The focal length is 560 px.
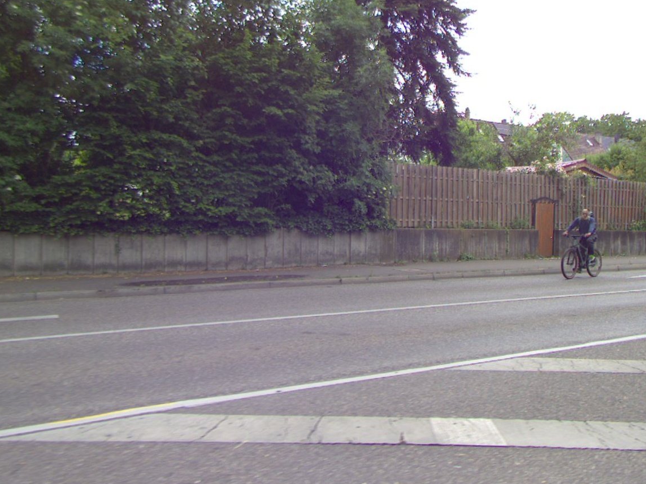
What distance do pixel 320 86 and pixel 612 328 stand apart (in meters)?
8.47

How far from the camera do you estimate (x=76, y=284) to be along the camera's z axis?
9.58 m

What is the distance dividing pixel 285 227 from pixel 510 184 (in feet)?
27.7

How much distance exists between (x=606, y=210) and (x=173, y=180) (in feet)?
54.3

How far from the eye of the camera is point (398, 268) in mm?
12920

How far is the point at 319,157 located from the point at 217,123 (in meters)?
5.34

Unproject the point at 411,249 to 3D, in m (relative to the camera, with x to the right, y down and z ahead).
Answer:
(2.61, 0.21, 16.21)

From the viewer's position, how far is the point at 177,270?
12.1 m

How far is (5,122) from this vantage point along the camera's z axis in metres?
10.8

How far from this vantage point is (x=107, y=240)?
12.4 metres

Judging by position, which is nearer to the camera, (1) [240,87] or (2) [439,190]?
(1) [240,87]

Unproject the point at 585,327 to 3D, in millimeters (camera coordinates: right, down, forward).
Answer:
(3460, 1086, 7238)

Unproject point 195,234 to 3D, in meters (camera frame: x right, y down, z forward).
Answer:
(-2.99, -0.17, 13.26)

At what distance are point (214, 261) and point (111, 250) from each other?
2.31 m

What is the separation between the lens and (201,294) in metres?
9.54

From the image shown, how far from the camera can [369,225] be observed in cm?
1542

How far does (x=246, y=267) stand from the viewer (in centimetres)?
1297

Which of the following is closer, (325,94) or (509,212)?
(325,94)

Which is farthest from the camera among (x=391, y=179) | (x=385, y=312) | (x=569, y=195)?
(x=569, y=195)

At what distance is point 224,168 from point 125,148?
2.30 m

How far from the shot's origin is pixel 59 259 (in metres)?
11.9

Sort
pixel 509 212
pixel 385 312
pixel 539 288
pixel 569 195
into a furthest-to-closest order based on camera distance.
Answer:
pixel 569 195 > pixel 509 212 > pixel 539 288 > pixel 385 312

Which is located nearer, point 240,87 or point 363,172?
point 240,87
